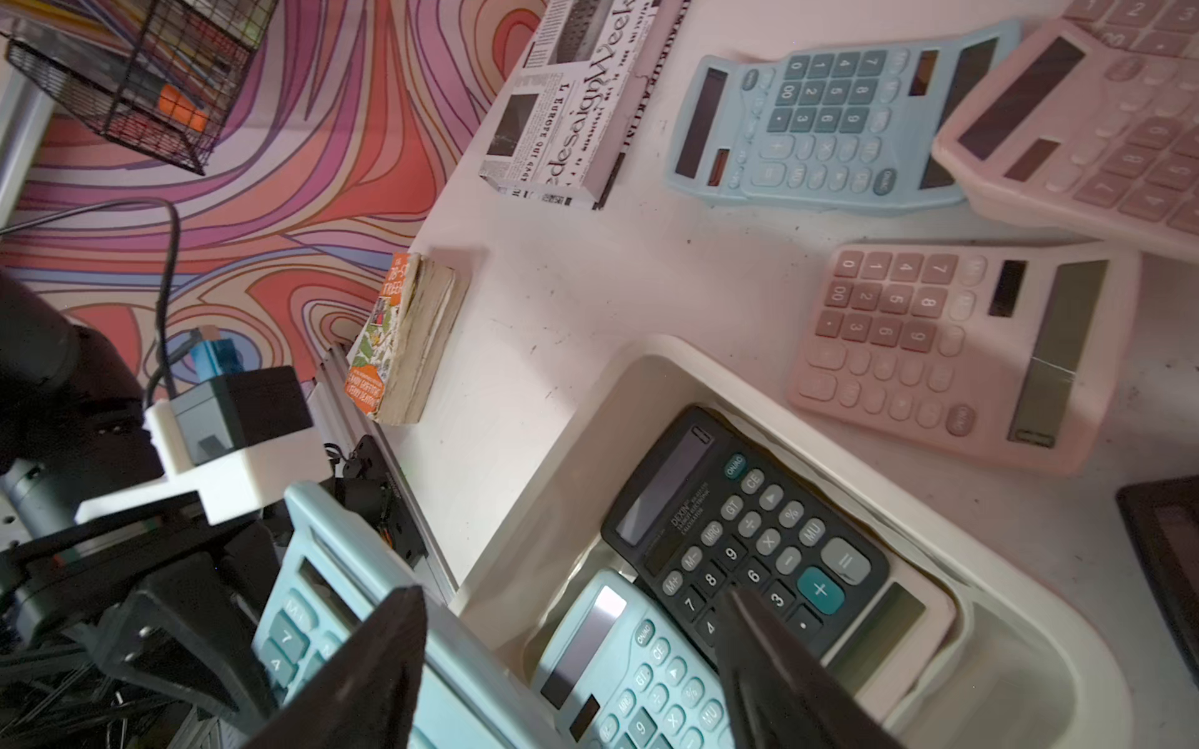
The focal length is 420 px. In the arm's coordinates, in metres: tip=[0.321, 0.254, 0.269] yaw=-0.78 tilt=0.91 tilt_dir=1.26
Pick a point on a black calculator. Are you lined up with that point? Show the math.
Black calculator: at (714, 518)
Spot straight below the gripper: (749, 556)
Offset right in the picture ≈ -0.020 m
Offset up in the picture ≈ 0.021 m
Picture right, in the arm's axes = (cos(yaw), sin(yaw)) = (cos(-0.78), sin(-0.78)) = (0.711, -0.703)
Picture up, in the arm's axes = (-sin(yaw), cos(yaw)) = (0.703, 0.711)
Move = offset right * picture right + offset up * picture up = -0.020 * (0.711, -0.703) + 0.021 * (0.703, 0.711) = (0.001, 0.029) m
Goal = tip + move = (0.321, 0.254) + (0.001, 0.029) = (0.322, 0.283) m
Length of the move = sqrt(0.001^2 + 0.029^2) = 0.029 m
Lined up (within 0.02 m)? 0.029 >= 0.02, so no
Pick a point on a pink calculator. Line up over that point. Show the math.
Pink calculator: at (963, 347)
Spot straight below the gripper: (749, 556)
Offset right in the picture ≈ 0.131 m
Offset up in the picture ≈ 0.112 m
Picture right, in the arm's axes = (cos(yaw), sin(yaw)) = (cos(-0.78), sin(-0.78)) = (0.711, -0.703)
Picture up, in the arm's axes = (-sin(yaw), cos(yaw)) = (0.703, 0.711)
Move = offset right * picture right + offset up * picture up = 0.131 * (0.711, -0.703) + 0.112 * (0.703, 0.711) = (0.172, -0.012) m
Goal = tip + move = (0.321, 0.254) + (0.172, -0.012) = (0.493, 0.242) m
Length of the move = sqrt(0.172^2 + (-0.012)^2) = 0.172 m
Lined up before moving (within 0.02 m)? 0.172 >= 0.02, so no
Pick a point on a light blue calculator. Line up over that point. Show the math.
Light blue calculator: at (809, 131)
Spot straight below the gripper: (749, 556)
Offset right in the picture ≈ 0.076 m
Offset up in the picture ≈ 0.284 m
Picture right, in the arm's axes = (cos(yaw), sin(yaw)) = (cos(-0.78), sin(-0.78)) = (0.711, -0.703)
Picture up, in the arm's axes = (-sin(yaw), cos(yaw)) = (0.703, 0.711)
Move = offset right * picture right + offset up * picture up = 0.076 * (0.711, -0.703) + 0.284 * (0.703, 0.711) = (0.254, 0.148) m
Goal = tip + move = (0.321, 0.254) + (0.254, 0.148) = (0.575, 0.402) m
Length of the move = sqrt(0.254^2 + 0.148^2) = 0.294 m
Lined up before moving (within 0.02 m)? 0.294 >= 0.02, so no
